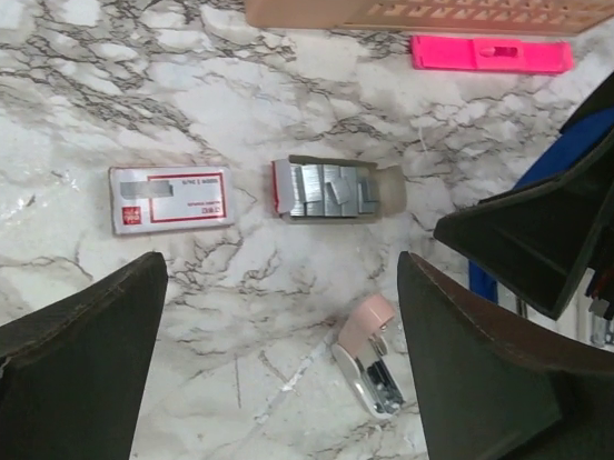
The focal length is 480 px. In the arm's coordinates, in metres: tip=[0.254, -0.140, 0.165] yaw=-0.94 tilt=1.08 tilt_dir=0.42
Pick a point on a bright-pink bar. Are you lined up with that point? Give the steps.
Bright-pink bar: at (491, 53)
Where the gripper would land, going straight down: (194, 274)
Offset right in the picture ~ 0.223 m
Offset up in the picture ~ 0.173 m
Picture right, in the arm's axes = (cos(yaw), sin(yaw)) = (cos(-0.94), sin(-0.94)) = (0.590, -0.808)
Picture up, in the arm's axes = (-sin(yaw), cos(yaw)) = (0.808, 0.590)
Move = offset right * picture right + offset up * picture up = 0.223 * (0.590, -0.808) + 0.173 * (0.808, 0.590) = (0.271, -0.078) m
Target = tip + move = (0.254, -0.140) + (0.271, -0.078) = (0.525, -0.218) m
Distance to move = sqrt(0.271**2 + (-0.078)**2) = 0.282 m
Lined up (within 0.02 m)? 0.282 >= 0.02, so no
